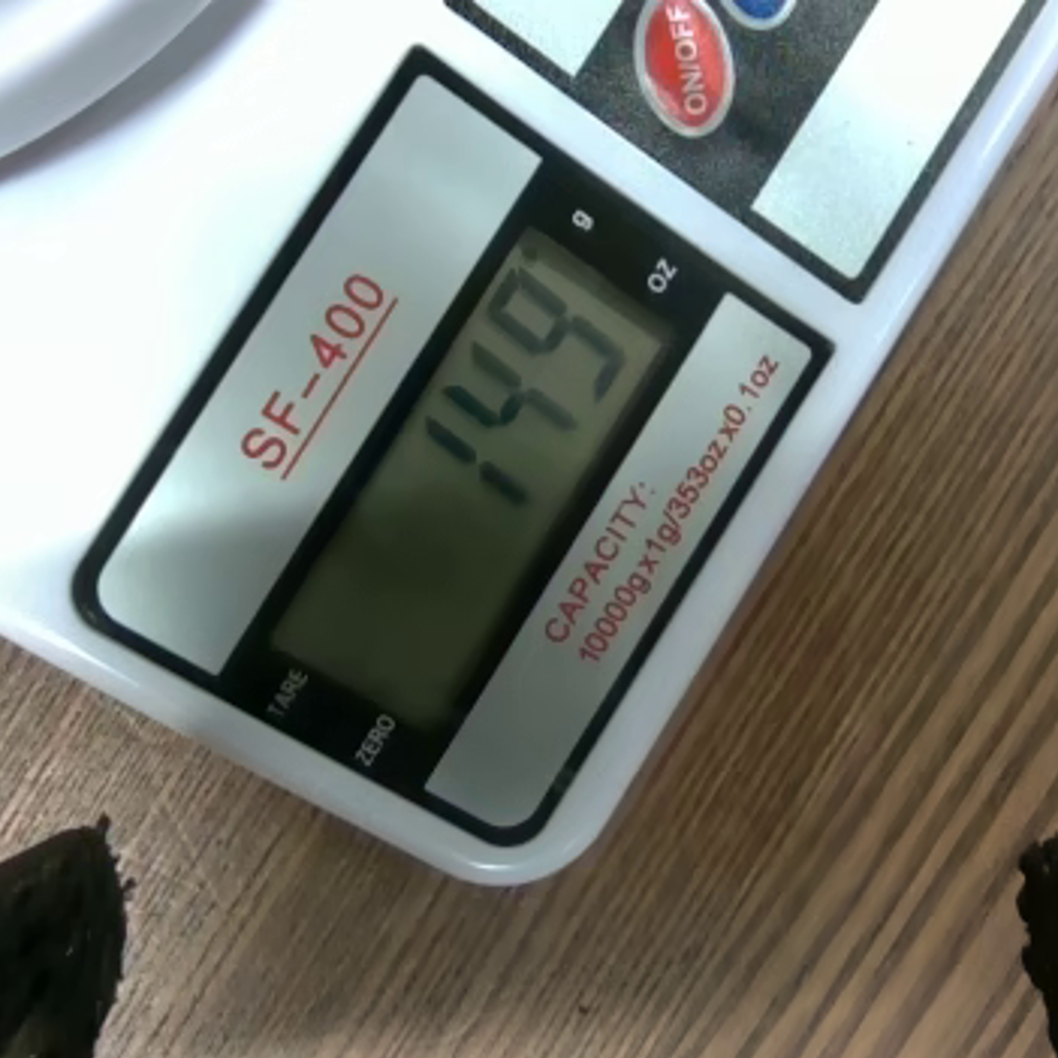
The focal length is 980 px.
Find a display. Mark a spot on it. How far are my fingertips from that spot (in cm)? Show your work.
Where the fingertips would meet: at (591, 891), depth ≈ 9.5 cm
Display: at (405, 598), depth ≈ 10.4 cm
Ahead = object depth - fingertip depth = 10.4 - 9.5 = 0.9 cm
Right of the fingertips ≈ -2.0 cm
Down from the fingertips ≈ -2.8 cm
Total distance = sqrt(ahead^2 + right^2 + down^2) = sqrt(0.9^2 + (-2.0)^2 + (-2.8)^2) = 3.6 cm
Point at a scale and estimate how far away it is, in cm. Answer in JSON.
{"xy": [327, 396], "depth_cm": 10.1}
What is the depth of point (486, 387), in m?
0.10
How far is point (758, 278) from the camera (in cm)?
10.9
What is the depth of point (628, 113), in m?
0.10
